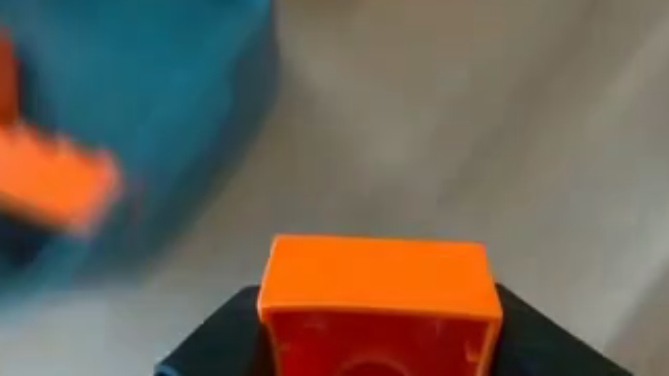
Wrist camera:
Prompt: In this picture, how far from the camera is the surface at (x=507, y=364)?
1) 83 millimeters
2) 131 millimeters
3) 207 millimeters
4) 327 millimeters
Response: 1)

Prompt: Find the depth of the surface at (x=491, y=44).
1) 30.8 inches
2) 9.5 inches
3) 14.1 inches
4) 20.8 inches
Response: 2)

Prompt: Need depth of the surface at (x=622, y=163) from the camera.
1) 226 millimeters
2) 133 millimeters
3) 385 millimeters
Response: 1)

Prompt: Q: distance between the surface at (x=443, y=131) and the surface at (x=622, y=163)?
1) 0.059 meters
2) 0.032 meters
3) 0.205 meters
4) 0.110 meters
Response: 1)

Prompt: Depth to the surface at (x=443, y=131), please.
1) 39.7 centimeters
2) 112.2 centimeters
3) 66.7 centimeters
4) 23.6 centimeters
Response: 4)

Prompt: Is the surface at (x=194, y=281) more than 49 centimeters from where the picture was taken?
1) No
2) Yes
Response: 1)

